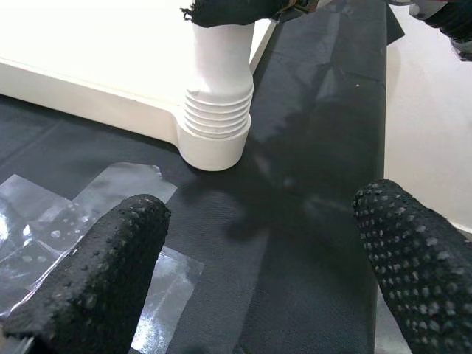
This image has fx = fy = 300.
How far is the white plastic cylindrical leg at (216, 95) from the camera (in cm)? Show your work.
Real size ≈ 4.3 cm
Endpoints: (186, 93), (250, 98)
Apparent size = √((250 − 186)² + (98 − 93)²) = 64 px
Distance from the camera = focal length × real size ÷ apparent size = 300 × 4.3 ÷ 64 = 20.2 cm
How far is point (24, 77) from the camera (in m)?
0.236
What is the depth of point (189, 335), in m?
0.155
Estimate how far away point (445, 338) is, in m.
0.060
